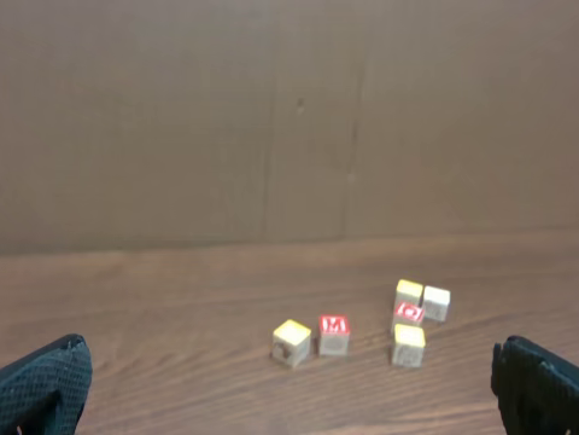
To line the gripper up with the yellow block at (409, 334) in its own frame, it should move 13.1 cm to the right and 22.7 cm down.
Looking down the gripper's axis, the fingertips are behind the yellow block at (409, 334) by 25.6 cm.
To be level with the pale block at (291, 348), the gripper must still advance 23.1 cm.
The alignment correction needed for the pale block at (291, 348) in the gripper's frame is 0.3 cm to the right and 22.4 cm down.
